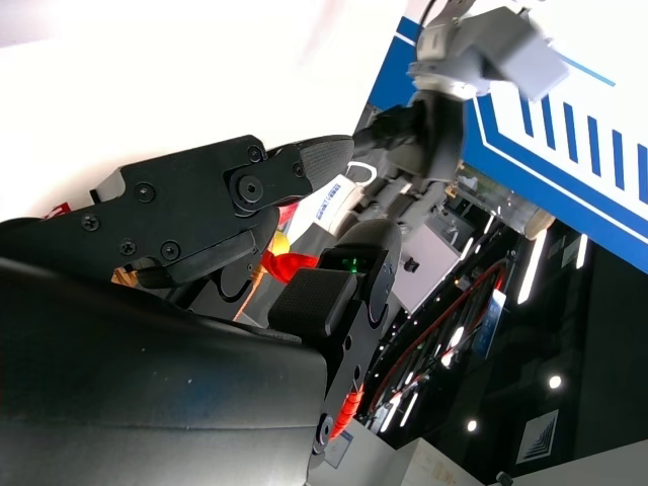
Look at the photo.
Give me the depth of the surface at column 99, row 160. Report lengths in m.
Approx. 0.260 m.
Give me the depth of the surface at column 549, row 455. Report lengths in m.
Approx. 2.559 m.
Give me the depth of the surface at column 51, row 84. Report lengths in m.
Approx. 0.200 m.
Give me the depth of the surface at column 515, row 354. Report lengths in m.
Approx. 3.640 m.
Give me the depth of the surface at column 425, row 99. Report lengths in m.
Approx. 0.354 m.
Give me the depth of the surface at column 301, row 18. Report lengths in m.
Approx. 0.370 m.
